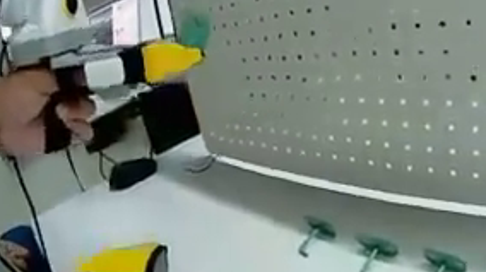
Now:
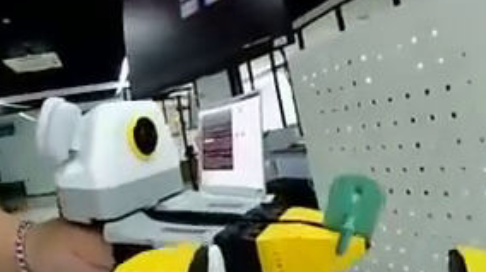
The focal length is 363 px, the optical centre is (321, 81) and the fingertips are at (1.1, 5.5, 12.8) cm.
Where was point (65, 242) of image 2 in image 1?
[21, 81]
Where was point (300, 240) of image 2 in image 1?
[166, 47]
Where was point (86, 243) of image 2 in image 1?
[38, 78]
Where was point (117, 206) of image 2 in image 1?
[57, 47]
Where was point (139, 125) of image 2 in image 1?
out of view
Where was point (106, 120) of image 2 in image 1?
out of view
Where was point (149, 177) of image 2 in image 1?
[75, 29]
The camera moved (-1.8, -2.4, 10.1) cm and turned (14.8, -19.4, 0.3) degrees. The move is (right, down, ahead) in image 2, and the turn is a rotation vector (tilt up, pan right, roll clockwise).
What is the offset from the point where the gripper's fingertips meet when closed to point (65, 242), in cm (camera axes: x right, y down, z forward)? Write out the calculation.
In image 1: (21, 81)
Lens distortion: too large to triangulate
Estimated depth ≈ 15.5 cm
Right of the camera ≈ -14.8 cm
Down from the camera ≈ 9.3 cm
Offset = (right, down, depth) - fingertips = (-14.8, 9.3, 15.5) - (1.1, 5.5, 12.8) = (-15.9, 3.8, 2.7) cm
Between the fingers? no
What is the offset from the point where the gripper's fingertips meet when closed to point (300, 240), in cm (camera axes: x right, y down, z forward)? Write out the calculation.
In image 1: (166, 47)
Lens distortion: too large to triangulate
Estimated depth ≈ 14.7 cm
Right of the camera ≈ -0.9 cm
Down from the camera ≈ 6.9 cm
Offset = (right, down, depth) - fingertips = (-0.9, 6.9, 14.7) - (1.1, 5.5, 12.8) = (-2.0, 1.4, 1.9) cm
Between the fingers? no
